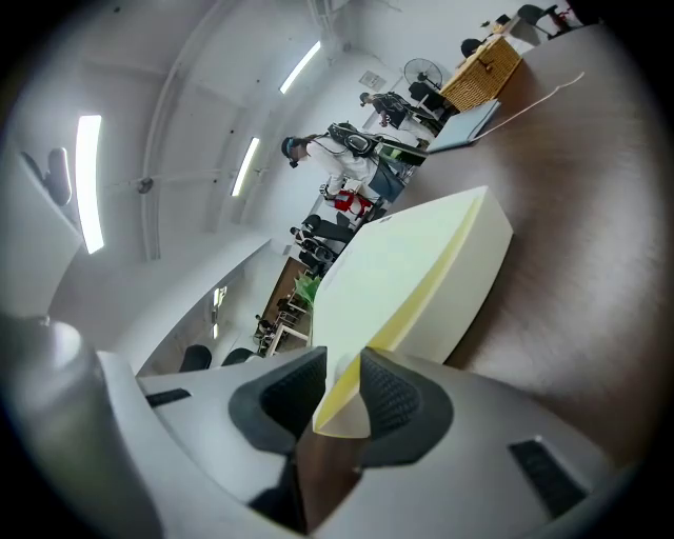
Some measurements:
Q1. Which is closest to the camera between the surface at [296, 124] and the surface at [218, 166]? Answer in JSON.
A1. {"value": "surface at [218, 166]"}

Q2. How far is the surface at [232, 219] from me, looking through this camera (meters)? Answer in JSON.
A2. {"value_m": 3.72}

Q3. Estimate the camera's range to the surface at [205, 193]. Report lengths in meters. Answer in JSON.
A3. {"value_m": 2.42}

